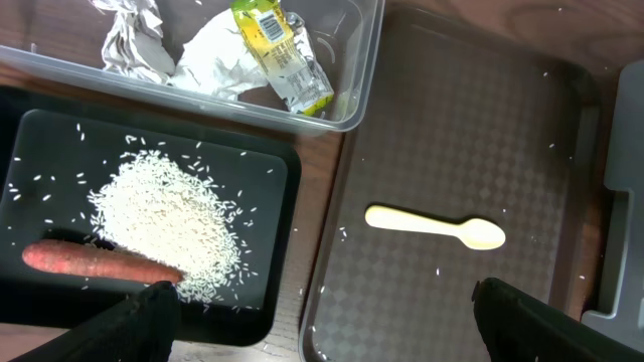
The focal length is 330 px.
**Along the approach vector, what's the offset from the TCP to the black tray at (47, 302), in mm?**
About 145 millimetres

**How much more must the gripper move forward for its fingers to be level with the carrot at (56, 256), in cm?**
About 15.1 centimetres

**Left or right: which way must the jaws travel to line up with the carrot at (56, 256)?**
Left

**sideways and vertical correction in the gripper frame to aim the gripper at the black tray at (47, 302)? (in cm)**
25.3 centimetres to the left; 15.7 centimetres down

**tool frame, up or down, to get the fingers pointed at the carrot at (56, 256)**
Down

